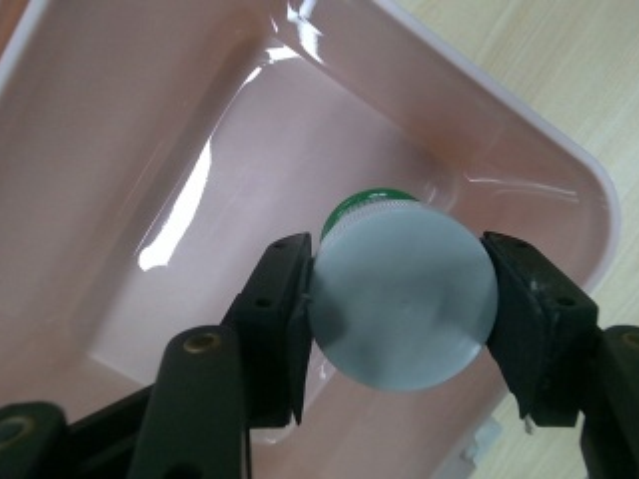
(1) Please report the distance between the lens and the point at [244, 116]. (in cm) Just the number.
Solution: 22.7
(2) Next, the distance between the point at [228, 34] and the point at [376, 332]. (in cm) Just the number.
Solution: 18.5
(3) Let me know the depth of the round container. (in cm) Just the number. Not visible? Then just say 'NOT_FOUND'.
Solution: 8.9
